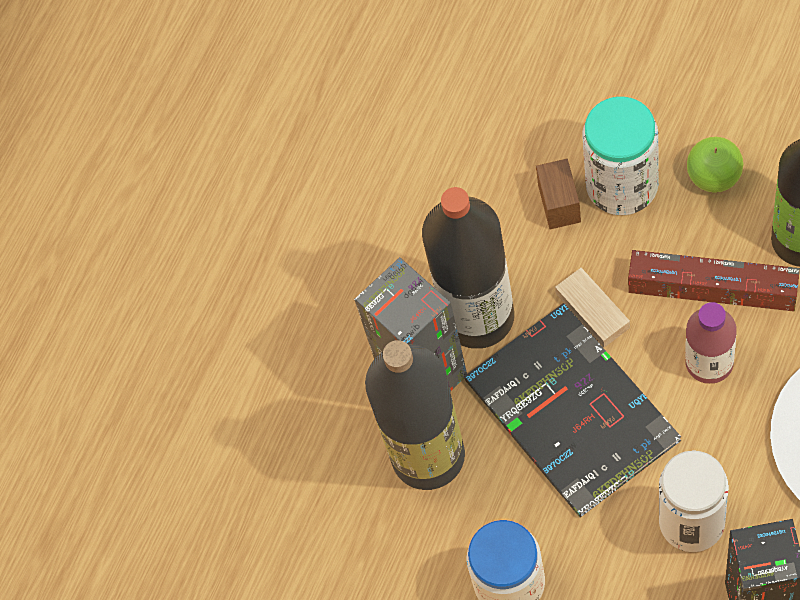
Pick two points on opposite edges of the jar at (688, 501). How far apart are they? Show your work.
True span ≈ 7.2 cm
Edges: (659, 501), (726, 501)
Apparent span = 726 - 659 = 67 px
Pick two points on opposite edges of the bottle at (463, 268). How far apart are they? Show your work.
True span ≈ 8.4 cm
Edges: (431, 275), (505, 260)
Apparent span = √((505 - 431)² + (275 - 260)²) = 76 px
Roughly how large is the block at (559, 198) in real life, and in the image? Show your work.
True span ≈ 8.0 cm
Edges: (550, 162), (566, 225)
Apparent span = √((566 - 550)² + (225 - 162)²) = 65 px
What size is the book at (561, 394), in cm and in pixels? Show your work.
True span ≈ 22.2 cm
Edges: (515, 339), (631, 478)
Apparent span = √((631 - 515)² + (478 - 339)²) = 181 px
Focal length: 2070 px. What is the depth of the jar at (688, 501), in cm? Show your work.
Depth = focal length × true span / apparent span = 2070 × 7.2 / 67 = 222.4 cm
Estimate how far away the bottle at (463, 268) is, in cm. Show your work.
Depth = focal length × true span / apparent span = 2070 × 8.4 / 76 = 228.8 cm
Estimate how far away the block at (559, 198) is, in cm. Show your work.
Depth = focal length × true span / apparent span = 2070 × 8.0 / 65 = 254.8 cm
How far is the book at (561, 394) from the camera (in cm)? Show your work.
Depth = focal length × true span / apparent span = 2070 × 22.2 / 181 = 253.9 cm
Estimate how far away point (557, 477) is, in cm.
239.3
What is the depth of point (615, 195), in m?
2.483
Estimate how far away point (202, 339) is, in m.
2.533
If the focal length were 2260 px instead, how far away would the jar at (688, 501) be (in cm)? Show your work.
Depth = focal length × true span / apparent span = 2260 × 7.2 / 67 = 242.9 cm
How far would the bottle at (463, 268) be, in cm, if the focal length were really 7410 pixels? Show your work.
Depth = focal length × true span / apparent span = 7410 × 8.4 / 76 = 819.0 cm
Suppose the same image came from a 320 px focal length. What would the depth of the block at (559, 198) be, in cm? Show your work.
Depth = focal length × true span / apparent span = 320 × 8.0 / 65 = 39.4 cm
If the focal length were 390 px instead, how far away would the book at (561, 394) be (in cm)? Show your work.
Depth = focal length × true span / apparent span = 390 × 22.2 / 181 = 47.8 cm
